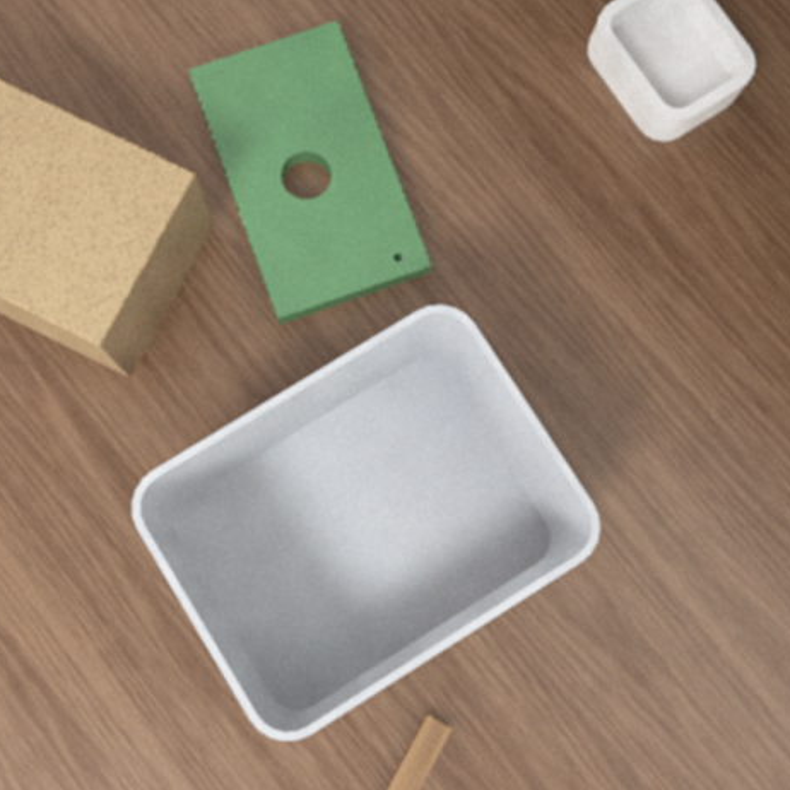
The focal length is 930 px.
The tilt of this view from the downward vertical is 13°.
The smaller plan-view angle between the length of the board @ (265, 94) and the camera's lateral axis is 70°.
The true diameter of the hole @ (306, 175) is 1.1 inches.
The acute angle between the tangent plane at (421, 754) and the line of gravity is 90°.
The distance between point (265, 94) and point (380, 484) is 9.0 inches.
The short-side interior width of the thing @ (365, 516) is 5.1 inches.
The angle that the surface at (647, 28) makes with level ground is 0°.
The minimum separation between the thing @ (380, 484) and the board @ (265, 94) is 1.7 inches.
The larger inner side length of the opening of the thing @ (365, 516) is 6.8 inches.
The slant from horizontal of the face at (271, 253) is 0°.
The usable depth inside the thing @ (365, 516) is 3.3 inches.
